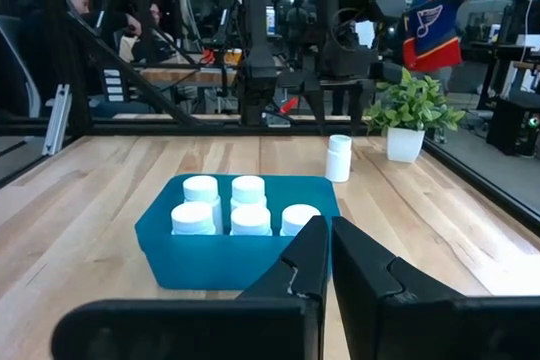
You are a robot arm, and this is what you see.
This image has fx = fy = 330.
1. Width of the white pot greater than 5 centimeters? Answer yes or no.
Yes
